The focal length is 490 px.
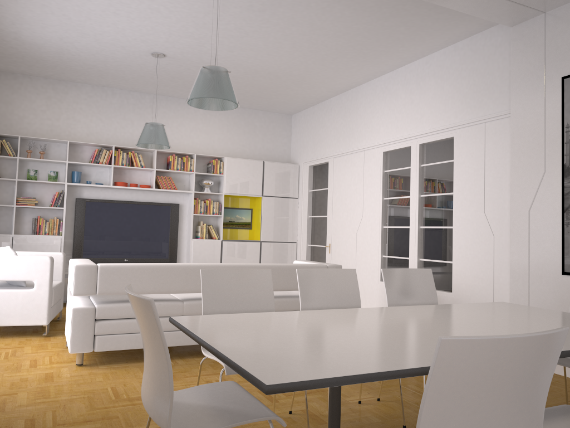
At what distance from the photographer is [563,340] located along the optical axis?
138 centimetres

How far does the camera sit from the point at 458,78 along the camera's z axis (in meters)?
5.84

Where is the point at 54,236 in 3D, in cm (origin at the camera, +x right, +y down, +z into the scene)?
(-349, 49, 747)

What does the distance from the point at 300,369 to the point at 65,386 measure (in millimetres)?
2699

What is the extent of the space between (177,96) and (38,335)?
481cm

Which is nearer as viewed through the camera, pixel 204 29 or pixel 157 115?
pixel 204 29

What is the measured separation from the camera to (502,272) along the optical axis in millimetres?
5139

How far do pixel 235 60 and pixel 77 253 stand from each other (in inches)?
154

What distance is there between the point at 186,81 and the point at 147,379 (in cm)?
651

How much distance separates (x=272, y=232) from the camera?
357 inches

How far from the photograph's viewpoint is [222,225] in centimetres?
867

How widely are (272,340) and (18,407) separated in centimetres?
213

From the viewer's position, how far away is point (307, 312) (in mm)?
2781

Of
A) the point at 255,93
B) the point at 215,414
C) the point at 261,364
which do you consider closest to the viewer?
the point at 261,364

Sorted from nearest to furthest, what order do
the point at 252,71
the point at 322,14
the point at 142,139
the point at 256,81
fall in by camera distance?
the point at 322,14
the point at 142,139
the point at 252,71
the point at 256,81

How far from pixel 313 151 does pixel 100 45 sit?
4.01 meters

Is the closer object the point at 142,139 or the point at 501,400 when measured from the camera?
the point at 501,400

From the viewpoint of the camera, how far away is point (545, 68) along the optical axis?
465 cm

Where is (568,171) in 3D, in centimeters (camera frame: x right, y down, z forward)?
(250, -29, 436)

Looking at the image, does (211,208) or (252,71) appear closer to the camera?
(252,71)

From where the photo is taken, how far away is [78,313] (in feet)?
13.3

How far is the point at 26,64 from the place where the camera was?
7233mm

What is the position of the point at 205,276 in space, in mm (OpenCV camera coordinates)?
(-487, 442, 3011)
